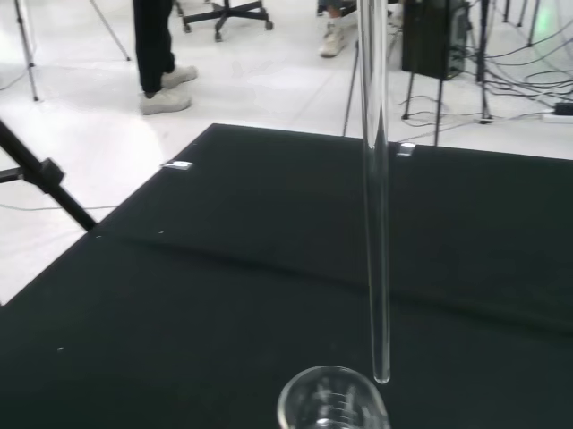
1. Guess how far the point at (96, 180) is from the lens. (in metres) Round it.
2.33
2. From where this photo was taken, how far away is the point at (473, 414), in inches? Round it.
18
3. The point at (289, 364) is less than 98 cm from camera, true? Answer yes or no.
yes
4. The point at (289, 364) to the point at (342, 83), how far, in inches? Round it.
102
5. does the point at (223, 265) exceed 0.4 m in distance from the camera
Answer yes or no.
yes
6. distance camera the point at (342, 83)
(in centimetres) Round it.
295
